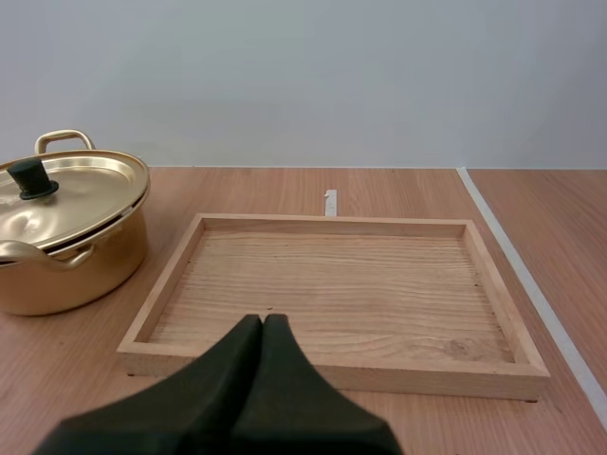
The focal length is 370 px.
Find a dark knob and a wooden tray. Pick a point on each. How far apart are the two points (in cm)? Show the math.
Dark knob: pixel (28, 172), depth: about 27.5 cm
Wooden tray: pixel (399, 305), depth: about 27.5 cm
Difference across the image: about 29.7 cm
Depth difference = 27.5 - 27.5 = 0.0 cm
Straight-line distance = sqrt(difference across the image^2 + depth difference^2) = sqrt(29.7^2 + 0.0^2) = 29.7 cm
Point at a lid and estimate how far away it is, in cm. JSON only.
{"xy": [89, 187], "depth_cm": 30.5}
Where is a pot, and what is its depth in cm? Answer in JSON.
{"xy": [74, 239], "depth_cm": 24.9}
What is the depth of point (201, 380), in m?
0.07
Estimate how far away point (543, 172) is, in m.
0.45
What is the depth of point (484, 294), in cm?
28.2
